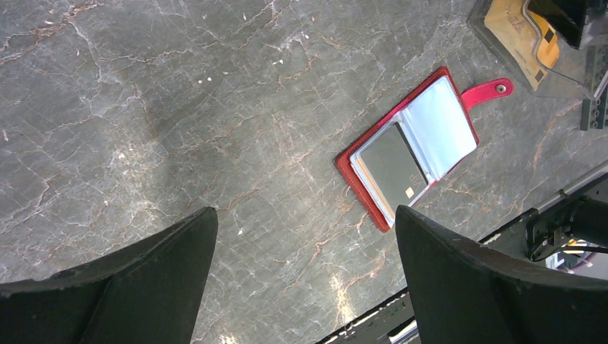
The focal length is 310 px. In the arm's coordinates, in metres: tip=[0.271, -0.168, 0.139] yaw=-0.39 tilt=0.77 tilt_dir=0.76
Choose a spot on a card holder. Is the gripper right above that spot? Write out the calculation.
Card holder: pixel (434, 125)
Going straight down, the gripper lands at: (250, 168)
Offset right in the picture: about 0.192 m
Offset up in the picture: about 0.032 m
Picture right, in the arm's axes = (cos(yaw), sin(yaw)) = (cos(-0.39), sin(-0.39)) = (0.925, -0.380)
Picture up, in the arm's axes = (-sin(yaw), cos(yaw)) = (0.380, 0.925)
Move = offset right * picture right + offset up * picture up = 0.192 * (0.925, -0.380) + 0.032 * (0.380, 0.925) = (0.190, -0.043) m
Target = tip + move = (0.271, -0.168) + (0.190, -0.043) = (0.461, -0.211) m
Distance to move = sqrt(0.190^2 + (-0.043)^2) = 0.195 m
Lined up (within 0.02 m)? 0.195 >= 0.02, so no
